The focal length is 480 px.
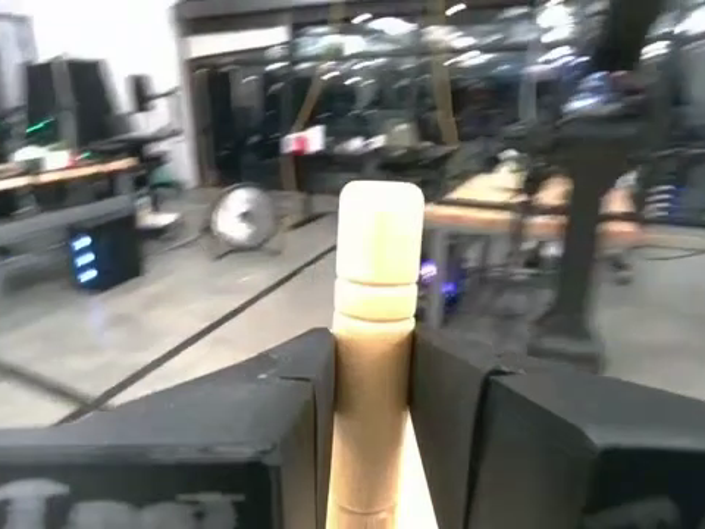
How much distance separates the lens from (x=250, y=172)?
5195mm

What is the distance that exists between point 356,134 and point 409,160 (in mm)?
603

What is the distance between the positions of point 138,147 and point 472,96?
118.90 inches

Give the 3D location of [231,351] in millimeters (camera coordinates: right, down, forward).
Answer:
(-676, 485, 2599)

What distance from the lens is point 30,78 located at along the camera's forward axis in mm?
3476

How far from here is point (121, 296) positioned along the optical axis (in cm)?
327.0

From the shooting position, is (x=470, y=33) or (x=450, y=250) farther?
(x=470, y=33)

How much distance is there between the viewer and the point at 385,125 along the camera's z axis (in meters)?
4.681

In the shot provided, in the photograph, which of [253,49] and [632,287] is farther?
[253,49]

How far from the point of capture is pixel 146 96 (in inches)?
170.30

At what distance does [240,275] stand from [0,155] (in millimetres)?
1877

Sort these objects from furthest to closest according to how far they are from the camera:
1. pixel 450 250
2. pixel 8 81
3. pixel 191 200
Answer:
pixel 191 200 > pixel 8 81 > pixel 450 250

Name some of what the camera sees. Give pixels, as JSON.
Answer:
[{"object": "light wooden tool handle", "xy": [376, 279]}]

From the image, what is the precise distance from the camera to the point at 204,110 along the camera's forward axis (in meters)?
5.175

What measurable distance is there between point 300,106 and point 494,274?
284.8 centimetres

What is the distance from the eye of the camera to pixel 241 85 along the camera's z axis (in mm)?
5007

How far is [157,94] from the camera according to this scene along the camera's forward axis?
4.496m

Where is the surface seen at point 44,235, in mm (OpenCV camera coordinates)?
(-2290, -214, 3368)
